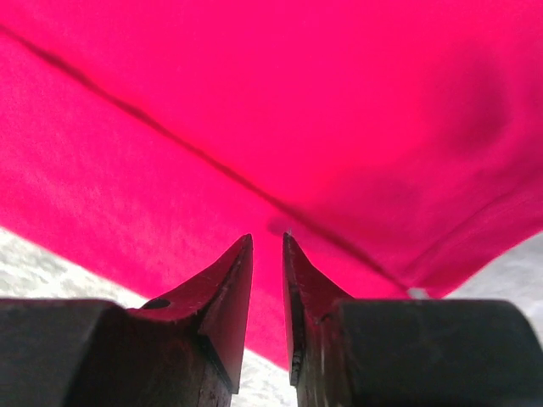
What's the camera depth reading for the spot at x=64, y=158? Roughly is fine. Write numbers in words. one hundred fifty-seven millimetres
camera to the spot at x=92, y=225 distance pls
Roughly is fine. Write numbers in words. one hundred eighty-one millimetres
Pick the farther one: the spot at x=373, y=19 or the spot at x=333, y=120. the spot at x=333, y=120
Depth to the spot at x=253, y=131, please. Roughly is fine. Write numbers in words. one hundred thirty-four millimetres
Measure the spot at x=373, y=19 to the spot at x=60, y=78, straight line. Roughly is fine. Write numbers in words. one hundred twenty-two millimetres
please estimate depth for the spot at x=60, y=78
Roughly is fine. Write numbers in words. one hundred thirty-four millimetres
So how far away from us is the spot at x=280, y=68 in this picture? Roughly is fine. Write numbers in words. one hundred eighteen millimetres
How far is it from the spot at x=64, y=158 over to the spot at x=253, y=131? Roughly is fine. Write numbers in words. ninety-four millimetres
